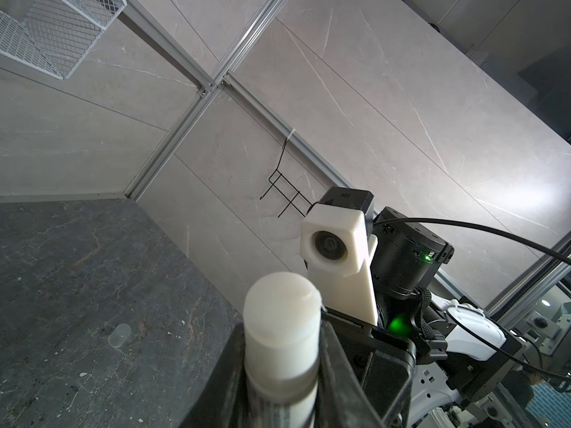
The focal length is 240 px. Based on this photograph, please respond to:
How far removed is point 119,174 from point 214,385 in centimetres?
79.1

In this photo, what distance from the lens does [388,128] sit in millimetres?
680

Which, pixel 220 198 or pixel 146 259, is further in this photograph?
pixel 220 198

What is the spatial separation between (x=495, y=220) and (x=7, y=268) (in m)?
1.052

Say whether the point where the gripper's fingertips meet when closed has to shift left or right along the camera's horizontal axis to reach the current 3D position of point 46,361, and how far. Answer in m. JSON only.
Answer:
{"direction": "left", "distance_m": 0.326}

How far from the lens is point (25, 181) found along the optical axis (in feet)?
1.596

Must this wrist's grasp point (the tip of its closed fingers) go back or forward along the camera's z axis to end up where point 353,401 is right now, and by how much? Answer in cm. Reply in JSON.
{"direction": "back", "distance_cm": 3.2}

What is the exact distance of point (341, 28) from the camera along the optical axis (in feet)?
2.212

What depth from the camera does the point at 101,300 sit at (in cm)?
44.8

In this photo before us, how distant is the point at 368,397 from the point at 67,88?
619 mm

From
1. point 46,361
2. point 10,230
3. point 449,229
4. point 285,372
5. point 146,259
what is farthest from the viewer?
point 449,229

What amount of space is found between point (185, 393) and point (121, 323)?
16.7 centimetres

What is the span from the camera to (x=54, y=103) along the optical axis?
428 millimetres

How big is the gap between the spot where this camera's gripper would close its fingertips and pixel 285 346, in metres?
0.035

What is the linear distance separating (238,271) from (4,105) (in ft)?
2.003

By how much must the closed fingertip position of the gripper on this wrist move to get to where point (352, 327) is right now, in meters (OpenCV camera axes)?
(0.044, 0.021, 0.060)

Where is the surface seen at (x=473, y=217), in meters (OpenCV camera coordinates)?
(0.519, 0.006, 0.668)

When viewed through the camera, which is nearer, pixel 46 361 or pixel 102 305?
pixel 46 361

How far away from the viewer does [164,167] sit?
0.783m

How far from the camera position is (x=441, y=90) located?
0.649 metres

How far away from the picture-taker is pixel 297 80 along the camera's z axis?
70.5 cm

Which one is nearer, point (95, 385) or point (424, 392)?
point (95, 385)

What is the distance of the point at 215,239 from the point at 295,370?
76.0cm

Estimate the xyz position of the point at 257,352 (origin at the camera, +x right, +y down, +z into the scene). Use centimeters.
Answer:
(-0.8, 3.4, 6.5)

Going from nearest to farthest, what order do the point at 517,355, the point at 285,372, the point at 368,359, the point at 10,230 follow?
the point at 285,372 → the point at 368,359 → the point at 517,355 → the point at 10,230

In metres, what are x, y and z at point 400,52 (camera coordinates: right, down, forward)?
(0.323, -0.426, 0.656)

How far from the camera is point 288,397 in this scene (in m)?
0.068
